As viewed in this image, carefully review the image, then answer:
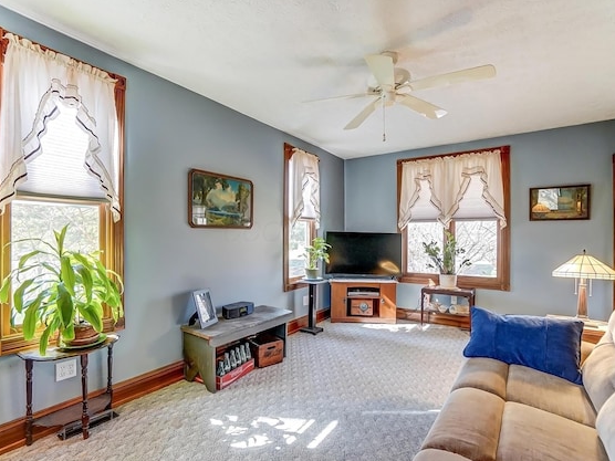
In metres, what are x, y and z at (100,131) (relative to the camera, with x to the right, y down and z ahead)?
(-1.51, -0.72, 2.34)

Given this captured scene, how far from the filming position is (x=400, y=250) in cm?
508

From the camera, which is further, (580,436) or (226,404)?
(226,404)

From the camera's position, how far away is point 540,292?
14.1 ft

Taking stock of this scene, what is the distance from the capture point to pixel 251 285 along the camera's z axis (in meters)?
3.80

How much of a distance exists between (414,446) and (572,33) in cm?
284

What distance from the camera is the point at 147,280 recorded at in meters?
2.70

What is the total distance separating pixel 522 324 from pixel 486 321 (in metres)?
0.21

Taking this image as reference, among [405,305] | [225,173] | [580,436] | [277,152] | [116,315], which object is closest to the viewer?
[580,436]

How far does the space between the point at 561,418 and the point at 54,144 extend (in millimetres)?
3270

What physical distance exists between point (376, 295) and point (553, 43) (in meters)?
3.45

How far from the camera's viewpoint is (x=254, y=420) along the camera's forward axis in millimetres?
2306

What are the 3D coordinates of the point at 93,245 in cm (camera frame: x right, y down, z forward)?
(-161, 12, 241)

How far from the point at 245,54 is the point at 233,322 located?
7.56 feet

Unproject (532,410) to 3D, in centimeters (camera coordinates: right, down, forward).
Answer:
(107, 86, 163)

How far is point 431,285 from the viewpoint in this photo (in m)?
4.78

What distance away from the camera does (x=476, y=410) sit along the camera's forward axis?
158 cm

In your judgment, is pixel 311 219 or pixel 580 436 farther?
pixel 311 219

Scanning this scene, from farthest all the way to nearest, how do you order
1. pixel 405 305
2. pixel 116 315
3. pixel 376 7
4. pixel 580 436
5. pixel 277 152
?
pixel 405 305, pixel 277 152, pixel 116 315, pixel 376 7, pixel 580 436

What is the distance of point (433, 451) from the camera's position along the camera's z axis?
4.28 ft

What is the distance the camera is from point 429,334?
4.40 m

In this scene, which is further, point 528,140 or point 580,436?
point 528,140

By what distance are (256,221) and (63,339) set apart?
225 cm
